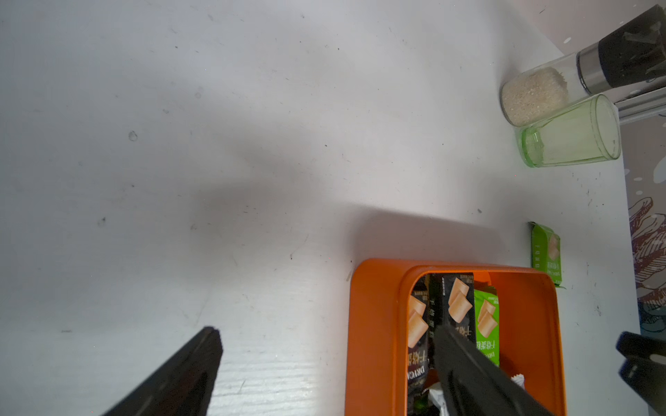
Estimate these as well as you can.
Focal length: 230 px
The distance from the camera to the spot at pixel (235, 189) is 158 millimetres.
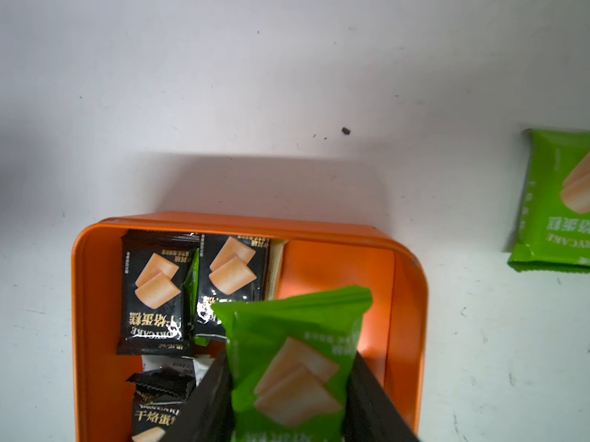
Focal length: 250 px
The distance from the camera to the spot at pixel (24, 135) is 184 millimetres.
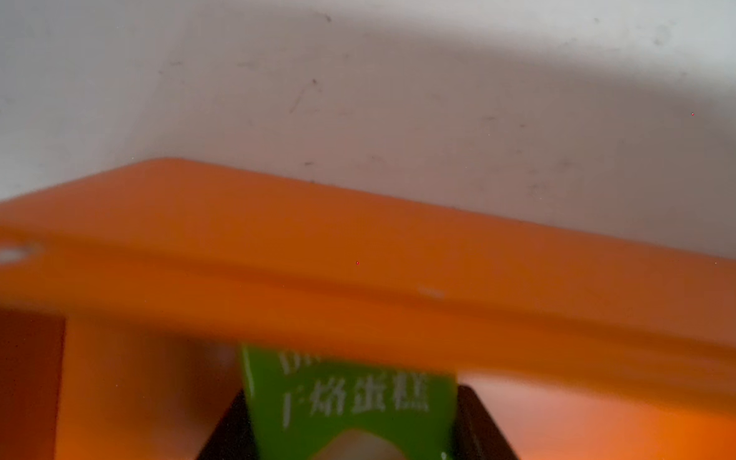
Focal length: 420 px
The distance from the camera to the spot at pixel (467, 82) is 90 millimetres.
